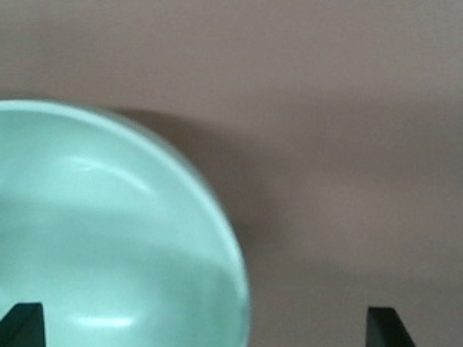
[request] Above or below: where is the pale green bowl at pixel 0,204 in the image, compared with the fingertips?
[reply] above
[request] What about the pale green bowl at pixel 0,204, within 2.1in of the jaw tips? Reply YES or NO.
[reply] NO
